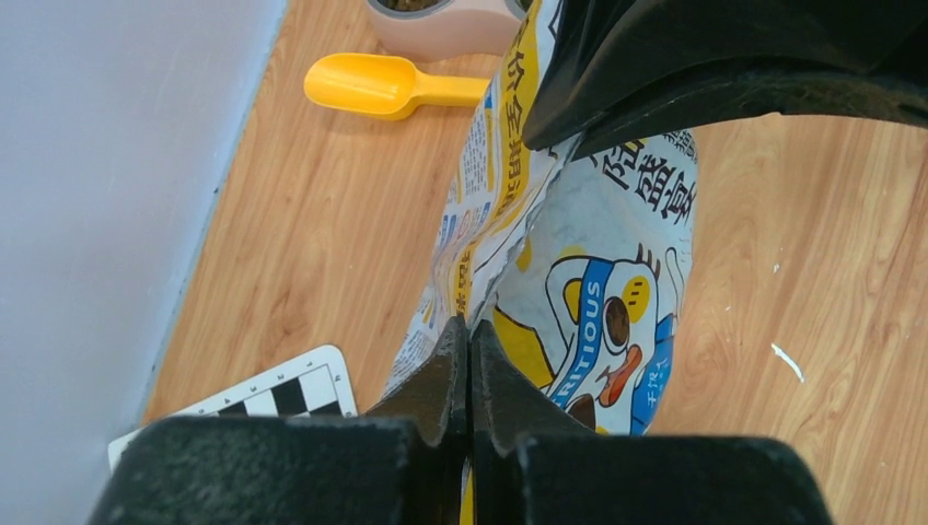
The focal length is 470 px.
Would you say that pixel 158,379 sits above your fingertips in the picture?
No
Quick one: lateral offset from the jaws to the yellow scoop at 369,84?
3.9 inches left
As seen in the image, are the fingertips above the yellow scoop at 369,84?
No
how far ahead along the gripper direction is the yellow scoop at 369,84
Roughly 13.3 inches
